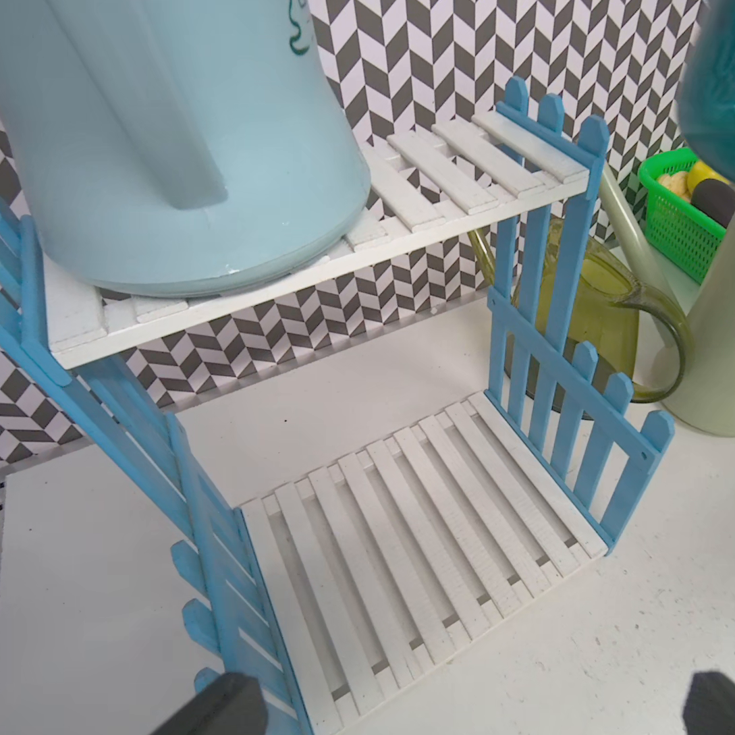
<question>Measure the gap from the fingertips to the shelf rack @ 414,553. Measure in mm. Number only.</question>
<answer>334</answer>
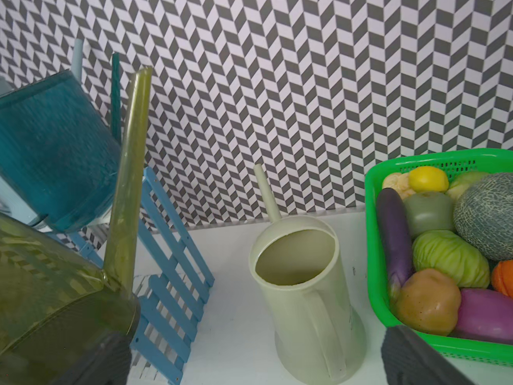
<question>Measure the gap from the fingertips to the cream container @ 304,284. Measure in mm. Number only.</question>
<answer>205</answer>
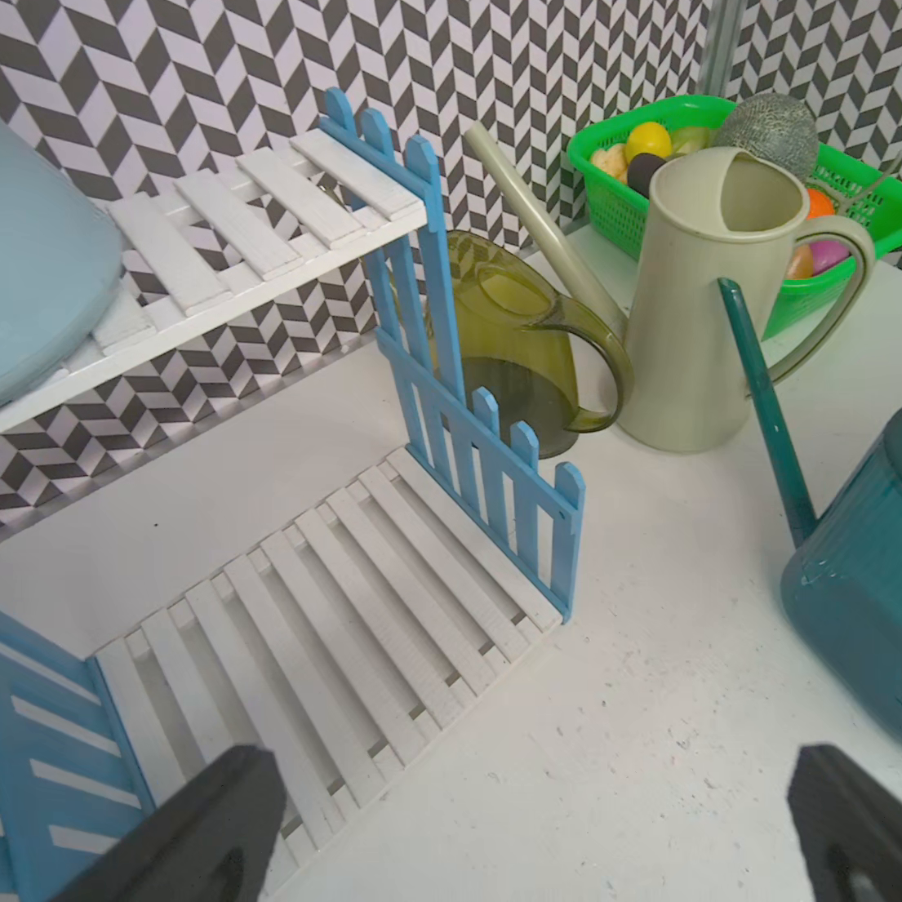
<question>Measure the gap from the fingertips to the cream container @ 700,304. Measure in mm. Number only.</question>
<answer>393</answer>
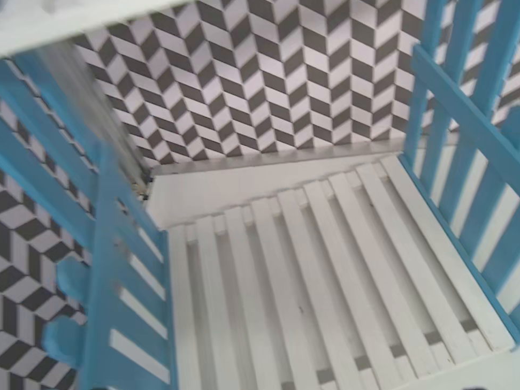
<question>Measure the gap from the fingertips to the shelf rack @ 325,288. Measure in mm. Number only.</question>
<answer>269</answer>
